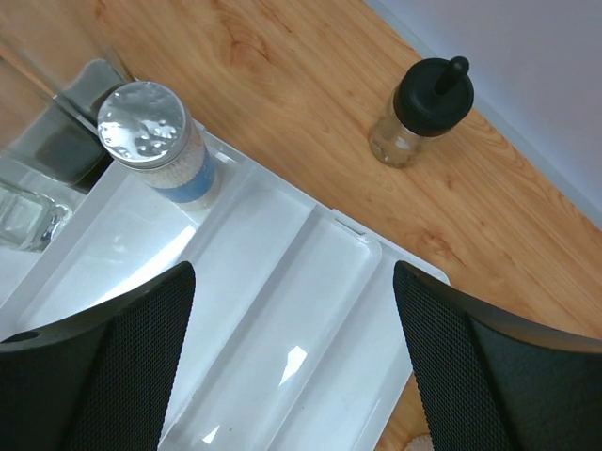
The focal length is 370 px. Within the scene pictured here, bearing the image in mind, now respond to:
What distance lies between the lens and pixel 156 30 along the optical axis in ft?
1.348

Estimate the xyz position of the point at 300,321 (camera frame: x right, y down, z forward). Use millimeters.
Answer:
(4, 98, 364)

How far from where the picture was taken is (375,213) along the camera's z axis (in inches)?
15.44

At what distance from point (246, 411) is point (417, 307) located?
283 millimetres

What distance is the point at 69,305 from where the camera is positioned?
35.1 centimetres

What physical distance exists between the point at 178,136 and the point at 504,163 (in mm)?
360

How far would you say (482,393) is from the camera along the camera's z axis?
0.081m

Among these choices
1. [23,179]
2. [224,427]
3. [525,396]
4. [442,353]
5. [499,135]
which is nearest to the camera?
[525,396]

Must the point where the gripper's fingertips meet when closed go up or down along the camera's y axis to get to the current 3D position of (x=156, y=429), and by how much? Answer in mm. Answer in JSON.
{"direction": "down", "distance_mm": 43}

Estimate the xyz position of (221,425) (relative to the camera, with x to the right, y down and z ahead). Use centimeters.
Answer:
(-7.1, 19.1, 34.2)

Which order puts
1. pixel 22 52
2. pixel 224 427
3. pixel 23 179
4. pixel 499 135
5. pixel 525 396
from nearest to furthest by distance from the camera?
pixel 525 396
pixel 22 52
pixel 224 427
pixel 23 179
pixel 499 135

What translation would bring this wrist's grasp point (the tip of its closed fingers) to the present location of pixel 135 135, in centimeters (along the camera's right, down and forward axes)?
(-10.1, -7.6, 8.1)

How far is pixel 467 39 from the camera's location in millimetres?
398

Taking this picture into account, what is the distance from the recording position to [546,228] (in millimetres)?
401

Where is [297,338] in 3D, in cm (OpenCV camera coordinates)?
(0.1, 11.4, 36.1)

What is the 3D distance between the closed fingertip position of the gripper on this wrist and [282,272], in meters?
0.224

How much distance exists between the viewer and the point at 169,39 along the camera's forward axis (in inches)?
16.14

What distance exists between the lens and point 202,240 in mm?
370

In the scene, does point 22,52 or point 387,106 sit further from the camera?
point 387,106

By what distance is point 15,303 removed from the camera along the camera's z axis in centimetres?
33.6

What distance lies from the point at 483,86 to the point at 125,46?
415 mm

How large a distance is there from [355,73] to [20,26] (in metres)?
0.314

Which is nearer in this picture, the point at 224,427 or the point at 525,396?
the point at 525,396

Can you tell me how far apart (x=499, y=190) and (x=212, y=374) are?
0.363 meters

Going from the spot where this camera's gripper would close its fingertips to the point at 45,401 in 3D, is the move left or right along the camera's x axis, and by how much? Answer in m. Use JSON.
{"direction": "left", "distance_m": 0.042}

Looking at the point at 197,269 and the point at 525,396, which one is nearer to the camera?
the point at 525,396

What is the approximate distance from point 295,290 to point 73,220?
0.224 m
